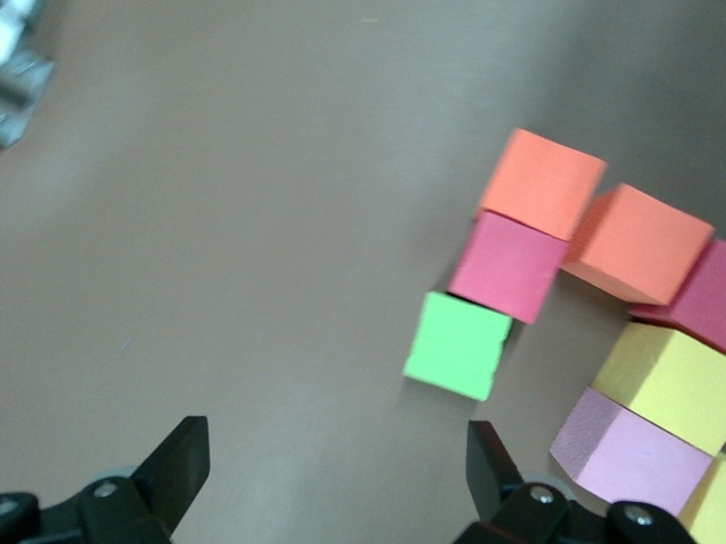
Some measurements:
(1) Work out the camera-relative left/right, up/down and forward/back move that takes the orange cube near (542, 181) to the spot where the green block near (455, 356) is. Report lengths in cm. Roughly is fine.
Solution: left by 6 centimetres, down by 12 centimetres and back by 0 centimetres
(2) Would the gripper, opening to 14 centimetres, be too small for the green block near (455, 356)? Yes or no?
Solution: no
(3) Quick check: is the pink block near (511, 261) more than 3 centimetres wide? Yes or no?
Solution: yes
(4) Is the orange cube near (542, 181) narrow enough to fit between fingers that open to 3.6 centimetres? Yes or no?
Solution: no
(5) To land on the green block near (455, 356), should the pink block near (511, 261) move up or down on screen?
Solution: down
